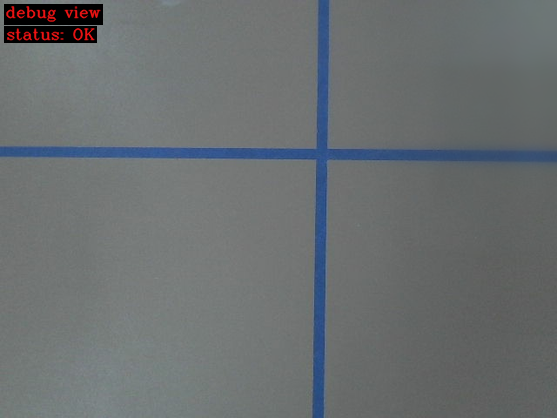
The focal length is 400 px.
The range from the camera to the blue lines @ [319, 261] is 0.369 meters.
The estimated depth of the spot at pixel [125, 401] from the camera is 0.378 meters.
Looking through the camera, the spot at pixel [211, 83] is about 0.378 meters away.
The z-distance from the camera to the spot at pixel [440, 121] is 0.365 meters.
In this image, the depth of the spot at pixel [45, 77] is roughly 0.387 meters.
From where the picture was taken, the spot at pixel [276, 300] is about 0.371 meters away.
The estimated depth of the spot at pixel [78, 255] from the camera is 0.383 meters.
